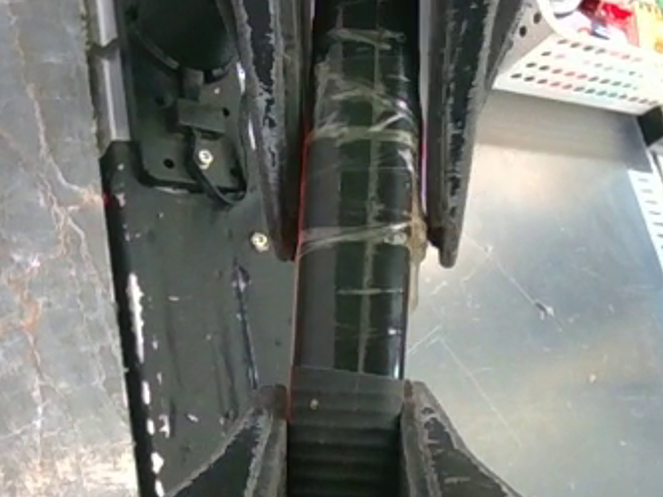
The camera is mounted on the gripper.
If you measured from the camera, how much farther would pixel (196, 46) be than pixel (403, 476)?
About 36.2 centimetres
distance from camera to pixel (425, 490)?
About 9.3 centimetres
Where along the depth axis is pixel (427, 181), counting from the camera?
About 13.6 centimetres
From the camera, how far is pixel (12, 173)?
About 42.1 centimetres
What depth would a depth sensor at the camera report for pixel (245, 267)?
About 46.9 centimetres
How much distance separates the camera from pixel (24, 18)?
About 46.4 centimetres
